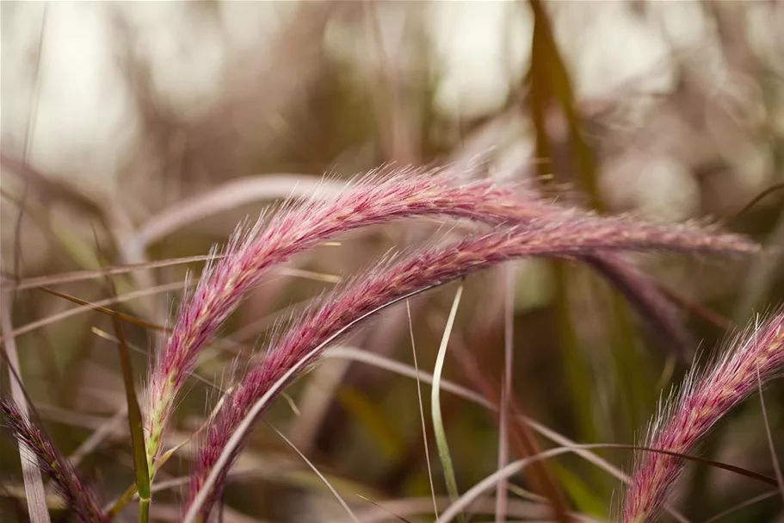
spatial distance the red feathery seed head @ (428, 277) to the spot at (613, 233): 7.4 centimeters
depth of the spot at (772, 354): 29.8 centimeters
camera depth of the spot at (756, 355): 29.5 centimeters
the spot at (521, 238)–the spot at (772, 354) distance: 8.1 centimeters
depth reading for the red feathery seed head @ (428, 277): 30.5 centimeters
